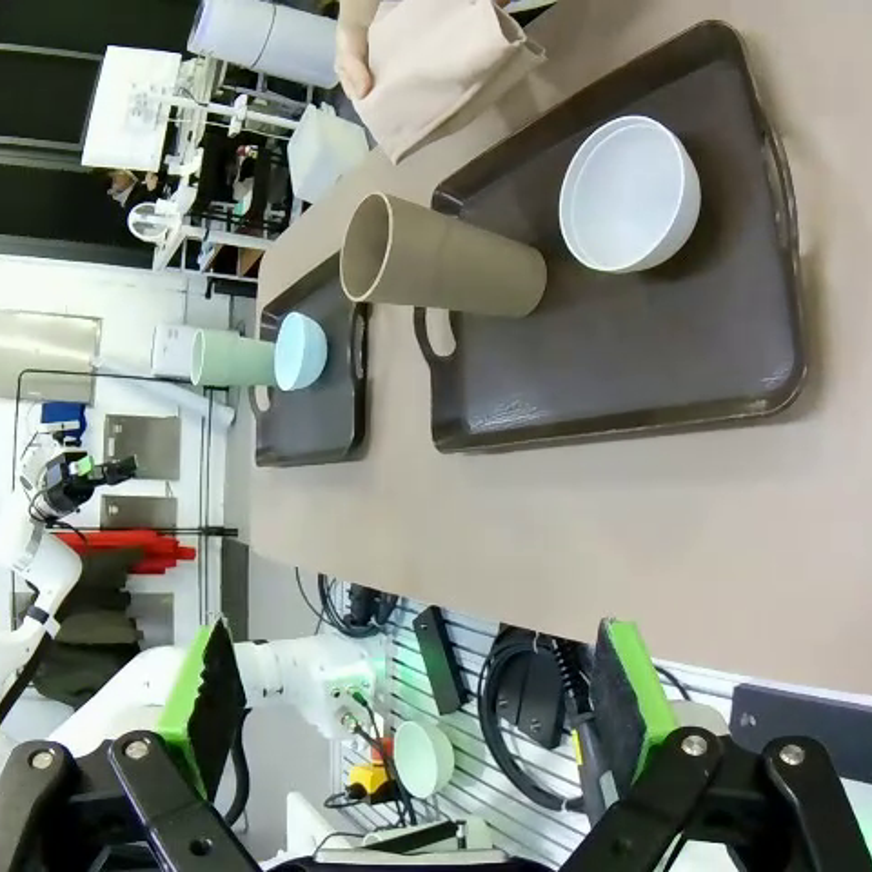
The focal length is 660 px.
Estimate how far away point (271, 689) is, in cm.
100.0
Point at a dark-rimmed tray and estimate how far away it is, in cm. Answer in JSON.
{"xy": [685, 344], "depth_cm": 42.6}
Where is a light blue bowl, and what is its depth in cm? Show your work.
Pixel: (302, 346)
Edges: (301, 313), (301, 389)
Apparent size = 389 - 313 = 76 px
Real size: about 10.6 cm
Depth = focal length * real size / apparent size = 660 * 10.6 / 76 = 92.1 cm
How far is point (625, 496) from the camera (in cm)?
47.3
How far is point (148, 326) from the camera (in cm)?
425.2
